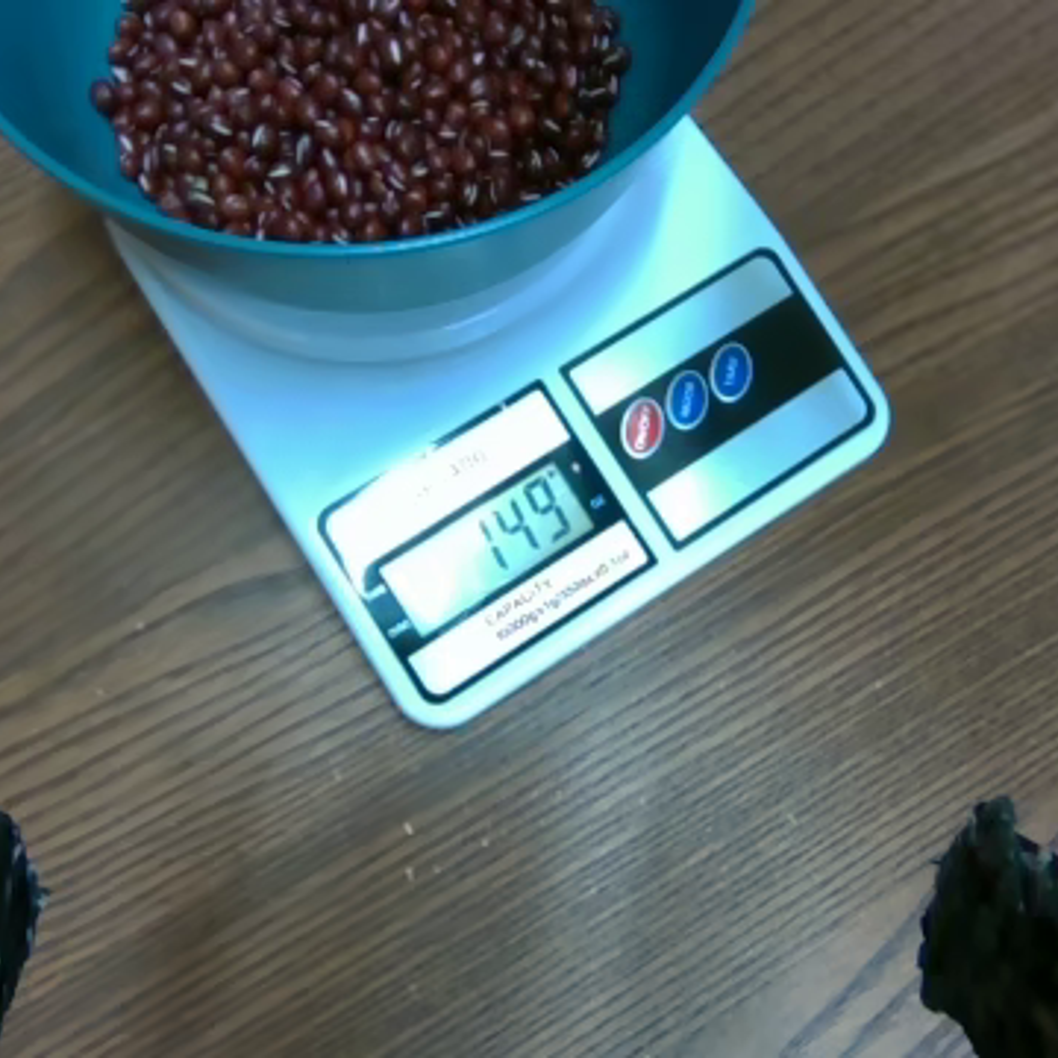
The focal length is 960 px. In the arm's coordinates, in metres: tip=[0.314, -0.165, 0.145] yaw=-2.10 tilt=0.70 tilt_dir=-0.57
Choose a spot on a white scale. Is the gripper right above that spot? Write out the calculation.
White scale: pixel (512, 474)
Going straight down, the gripper lands at: (477, 810)
Error right in the image ≈ 0.007 m
Error up in the image ≈ 0.083 m
Image right, in the arm's axes = (cos(yaw), sin(yaw)) = (cos(-2.10), sin(-2.10)) = (-0.505, -0.863)
Image up, in the arm's axes = (-sin(yaw), cos(yaw)) = (0.863, -0.505)
Move = error right · image right + error up · image up = 0.007 · (-0.505, -0.863) + 0.083 · (0.863, -0.505) = (0.068, -0.048) m
New position = tip + move = (0.314, -0.165) + (0.068, -0.048) = (0.382, -0.213) m
Distance to move = √(0.068² + (-0.048)²) = 0.083 m
Lined up (within 0.02 m)? 0.083 ≥ 0.02, so no
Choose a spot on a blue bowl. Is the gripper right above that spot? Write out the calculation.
Blue bowl: pixel (22, 45)
Going straight down, the gripper lands at: (477, 810)
Error right in the image ≈ -0.100 m
Error up in the image ≈ 0.158 m
Image right, in the arm's axes = (cos(yaw), sin(yaw)) = (cos(-2.10), sin(-2.10)) = (-0.505, -0.863)
Image up, in the arm's axes = (-sin(yaw), cos(yaw)) = (0.863, -0.505)
Move = error right · image right + error up · image up = -0.100 · (-0.505, -0.863) + 0.158 · (0.863, -0.505) = (0.187, 0.007) m
New position = tip + move = (0.314, -0.165) + (0.187, 0.007) = (0.501, -0.158) m
Distance to move = √(0.187² + 0.007²) = 0.187 m
Lined up (within 0.02 m)? 0.187 ≥ 0.02, so no
